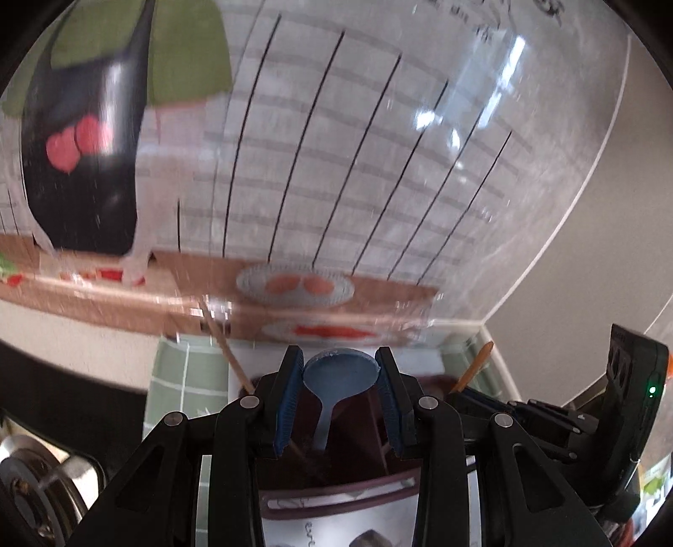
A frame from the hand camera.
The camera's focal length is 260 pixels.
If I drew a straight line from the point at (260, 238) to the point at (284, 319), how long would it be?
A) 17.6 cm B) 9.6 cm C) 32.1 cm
B
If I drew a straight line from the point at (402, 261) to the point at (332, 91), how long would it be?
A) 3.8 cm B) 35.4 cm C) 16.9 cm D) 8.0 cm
C
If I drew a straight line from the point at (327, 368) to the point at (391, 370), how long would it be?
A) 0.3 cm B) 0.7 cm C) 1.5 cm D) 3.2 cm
D
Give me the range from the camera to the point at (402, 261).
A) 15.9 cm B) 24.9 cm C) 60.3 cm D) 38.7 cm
B
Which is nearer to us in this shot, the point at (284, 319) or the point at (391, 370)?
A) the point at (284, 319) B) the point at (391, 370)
B
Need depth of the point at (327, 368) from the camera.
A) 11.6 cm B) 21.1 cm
A
